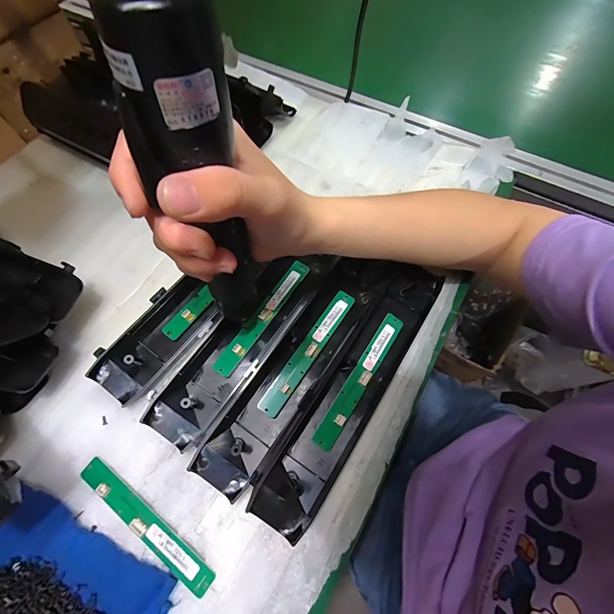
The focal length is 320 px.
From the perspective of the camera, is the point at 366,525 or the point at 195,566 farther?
the point at 366,525

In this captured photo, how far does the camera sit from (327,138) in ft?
1.381

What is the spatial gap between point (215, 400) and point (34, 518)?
0.531 ft

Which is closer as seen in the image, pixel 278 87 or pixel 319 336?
pixel 319 336

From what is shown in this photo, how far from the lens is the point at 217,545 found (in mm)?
249

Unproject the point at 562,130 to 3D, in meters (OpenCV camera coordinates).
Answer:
(0.763, -0.526, 0.952)

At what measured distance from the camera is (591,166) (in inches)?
41.02

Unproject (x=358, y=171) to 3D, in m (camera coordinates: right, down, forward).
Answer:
(0.065, -0.172, 0.404)

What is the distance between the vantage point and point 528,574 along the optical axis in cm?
20.8

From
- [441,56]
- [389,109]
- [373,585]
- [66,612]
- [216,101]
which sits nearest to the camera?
[216,101]

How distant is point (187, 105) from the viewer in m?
0.113

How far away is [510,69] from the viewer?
0.835 m

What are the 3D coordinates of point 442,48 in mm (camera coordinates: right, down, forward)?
(411, -786, 969)

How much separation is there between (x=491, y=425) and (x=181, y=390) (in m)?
0.391

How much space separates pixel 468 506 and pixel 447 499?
1.15 inches

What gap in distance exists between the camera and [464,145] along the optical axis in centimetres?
42.5

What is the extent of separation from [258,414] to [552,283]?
0.265 m

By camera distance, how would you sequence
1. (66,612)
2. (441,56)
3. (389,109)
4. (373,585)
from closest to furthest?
(66,612) → (373,585) → (389,109) → (441,56)

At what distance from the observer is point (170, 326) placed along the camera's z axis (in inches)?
12.27

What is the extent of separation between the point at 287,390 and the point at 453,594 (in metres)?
0.236

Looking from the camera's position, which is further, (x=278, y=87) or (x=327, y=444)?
(x=278, y=87)

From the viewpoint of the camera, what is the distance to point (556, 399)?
101.7 centimetres

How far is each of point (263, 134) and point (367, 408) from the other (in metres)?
0.357
